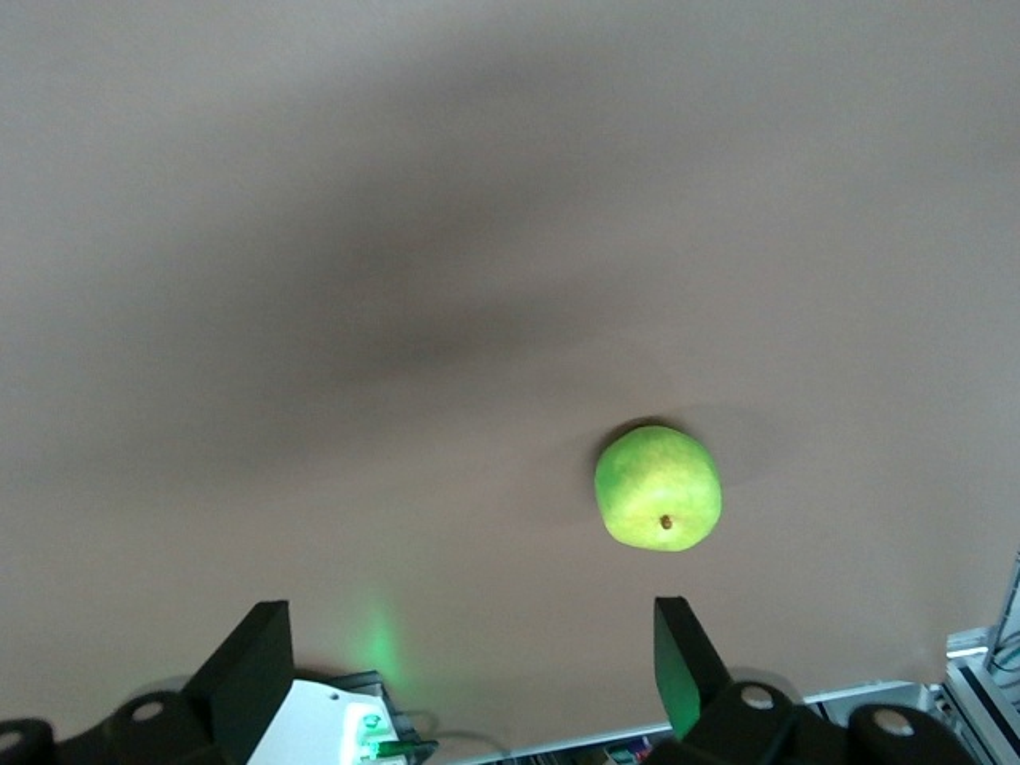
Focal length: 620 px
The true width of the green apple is 8 centimeters.
